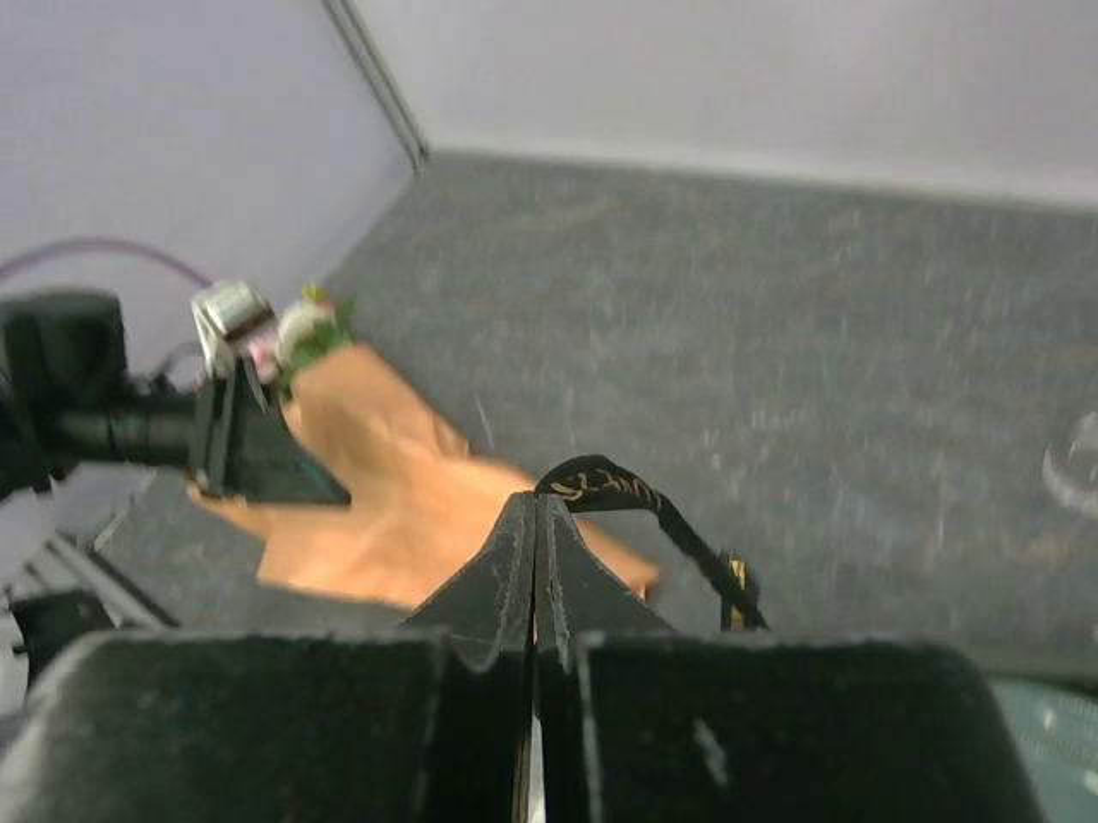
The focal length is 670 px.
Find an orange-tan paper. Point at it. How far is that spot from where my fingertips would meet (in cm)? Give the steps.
Where the fingertips would meet: at (537, 507), depth ≈ 14.9 cm
Orange-tan paper: at (429, 501), depth ≈ 57.7 cm
Forward = object depth - fingertip depth = 57.7 - 14.9 = 42.8 cm
Right of the fingertips ≈ -9.8 cm
Down from the fingertips ≈ 5.5 cm
Distance = √(forward² + right² + down²) = √(42.8² + (-9.8)² + 5.5²) = 44.3 cm
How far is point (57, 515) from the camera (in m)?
0.79
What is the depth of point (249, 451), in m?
0.46
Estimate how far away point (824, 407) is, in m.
0.56
